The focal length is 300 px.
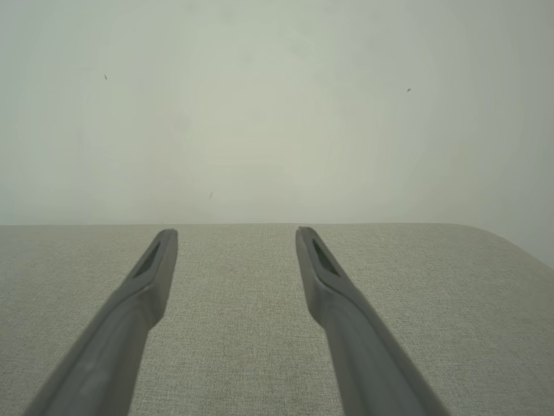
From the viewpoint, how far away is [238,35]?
53.4 cm

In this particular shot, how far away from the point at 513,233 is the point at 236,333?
666 millimetres

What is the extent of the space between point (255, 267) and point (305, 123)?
0.340 metres

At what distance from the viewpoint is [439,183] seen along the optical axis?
619 mm

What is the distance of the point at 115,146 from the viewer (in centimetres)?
58.9

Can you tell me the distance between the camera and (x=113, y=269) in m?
0.335

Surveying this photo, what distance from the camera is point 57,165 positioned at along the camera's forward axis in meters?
0.598

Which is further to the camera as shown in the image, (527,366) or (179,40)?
(179,40)

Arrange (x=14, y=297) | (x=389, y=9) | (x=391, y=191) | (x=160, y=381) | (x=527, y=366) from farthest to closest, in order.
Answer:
1. (x=391, y=191)
2. (x=389, y=9)
3. (x=14, y=297)
4. (x=527, y=366)
5. (x=160, y=381)

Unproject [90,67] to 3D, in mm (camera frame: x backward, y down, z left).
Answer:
(-543, -270, 356)

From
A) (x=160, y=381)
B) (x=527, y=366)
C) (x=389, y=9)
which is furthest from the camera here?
(x=389, y=9)

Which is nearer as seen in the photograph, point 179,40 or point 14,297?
point 14,297

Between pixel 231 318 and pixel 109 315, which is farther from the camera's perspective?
pixel 231 318

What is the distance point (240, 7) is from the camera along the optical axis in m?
0.522

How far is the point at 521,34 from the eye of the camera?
540 mm

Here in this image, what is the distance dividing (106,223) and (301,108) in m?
0.493

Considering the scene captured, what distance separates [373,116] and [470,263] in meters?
0.318

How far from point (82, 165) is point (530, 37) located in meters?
0.875

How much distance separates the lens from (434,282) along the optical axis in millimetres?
332

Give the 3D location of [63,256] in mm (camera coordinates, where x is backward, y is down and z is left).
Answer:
(-362, 63, 285)

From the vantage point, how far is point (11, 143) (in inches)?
22.92

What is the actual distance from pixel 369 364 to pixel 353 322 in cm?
1.1

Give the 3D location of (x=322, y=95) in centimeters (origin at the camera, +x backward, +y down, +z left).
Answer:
(-56.7, -20.7, -8.2)
